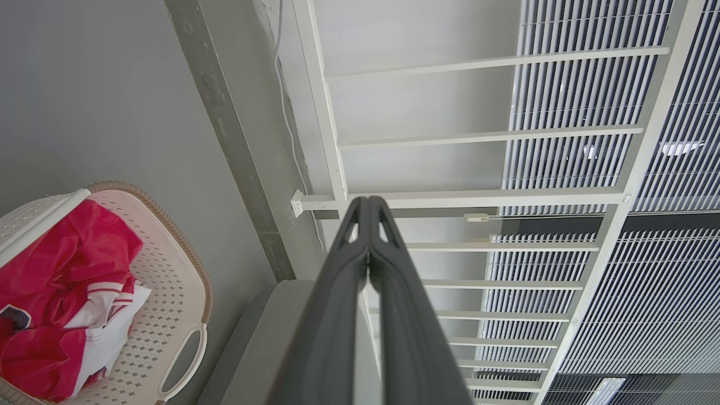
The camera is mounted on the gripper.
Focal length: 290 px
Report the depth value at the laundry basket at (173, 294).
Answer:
Around 0.465m.
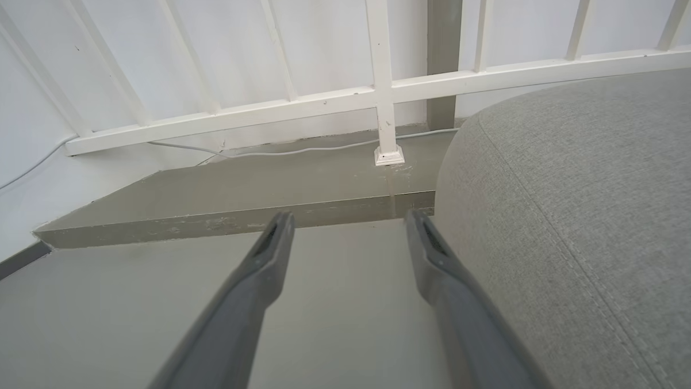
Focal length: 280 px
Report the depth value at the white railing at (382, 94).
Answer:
Around 0.602m.
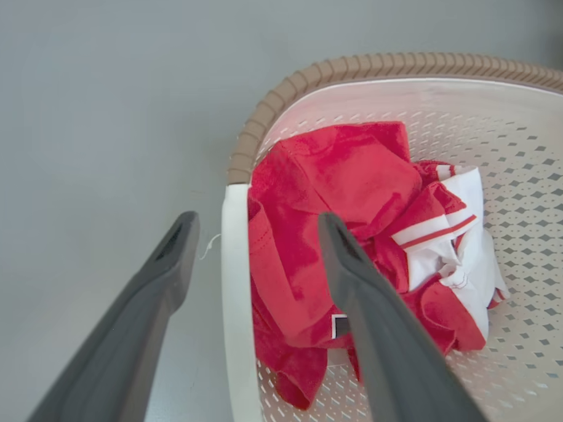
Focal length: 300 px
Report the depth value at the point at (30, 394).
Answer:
Around 0.195m.
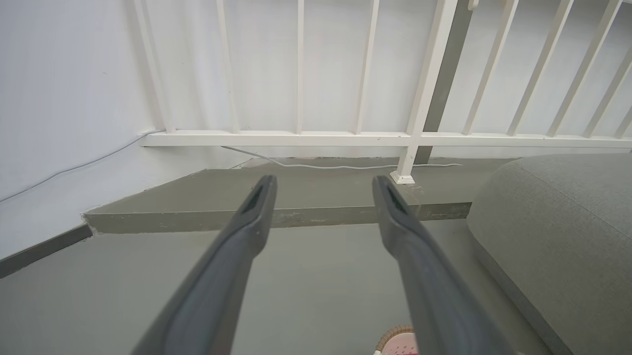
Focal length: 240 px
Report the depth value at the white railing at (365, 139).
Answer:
Around 0.775m.
